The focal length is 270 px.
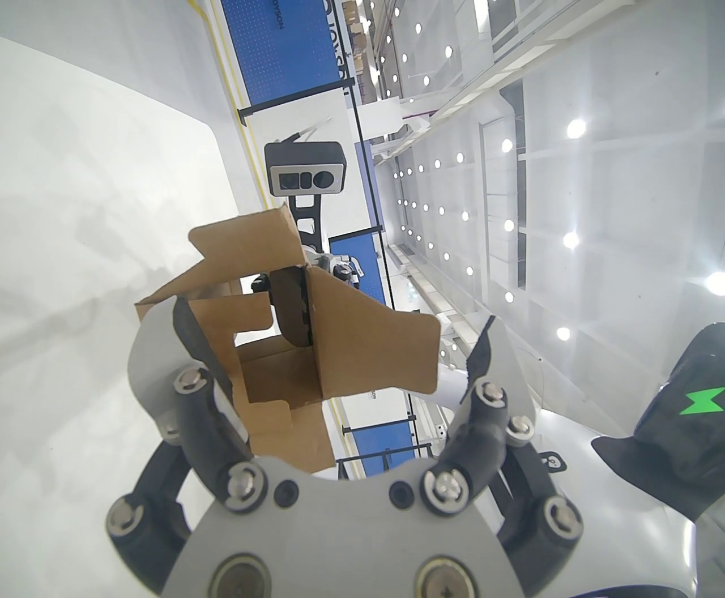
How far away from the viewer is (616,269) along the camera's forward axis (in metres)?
3.196

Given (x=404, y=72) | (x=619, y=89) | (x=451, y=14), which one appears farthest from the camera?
(x=404, y=72)

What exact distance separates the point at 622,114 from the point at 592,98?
43.0 centimetres

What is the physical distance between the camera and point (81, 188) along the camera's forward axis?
0.848 feet

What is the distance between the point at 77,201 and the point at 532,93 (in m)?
5.355

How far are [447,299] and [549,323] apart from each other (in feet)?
8.398

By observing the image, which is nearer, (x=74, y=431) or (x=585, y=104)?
(x=74, y=431)

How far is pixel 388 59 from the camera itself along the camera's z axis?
18.477 ft

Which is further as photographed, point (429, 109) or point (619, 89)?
point (429, 109)

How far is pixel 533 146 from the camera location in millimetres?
3877

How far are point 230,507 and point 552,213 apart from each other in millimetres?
5092

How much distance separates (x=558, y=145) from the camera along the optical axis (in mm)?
3511

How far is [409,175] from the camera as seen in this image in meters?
6.821

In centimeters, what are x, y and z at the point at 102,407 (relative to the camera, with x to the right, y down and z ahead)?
(-23.2, 9.9, 24.4)

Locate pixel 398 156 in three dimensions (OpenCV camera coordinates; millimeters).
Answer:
(1352, -3829, 6923)

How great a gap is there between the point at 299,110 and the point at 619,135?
11.685 feet

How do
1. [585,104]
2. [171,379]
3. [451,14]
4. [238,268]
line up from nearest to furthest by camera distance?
[171,379] < [238,268] < [585,104] < [451,14]

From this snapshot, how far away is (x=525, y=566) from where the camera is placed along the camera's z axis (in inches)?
2.02

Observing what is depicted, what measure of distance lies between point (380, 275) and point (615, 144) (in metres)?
3.122

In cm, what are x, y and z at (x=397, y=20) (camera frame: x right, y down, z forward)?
(106.6, -583.9, 519.7)

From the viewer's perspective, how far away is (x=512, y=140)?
4.194 metres

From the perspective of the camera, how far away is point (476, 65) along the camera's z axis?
13.071ft

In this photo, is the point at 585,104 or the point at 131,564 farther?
the point at 585,104
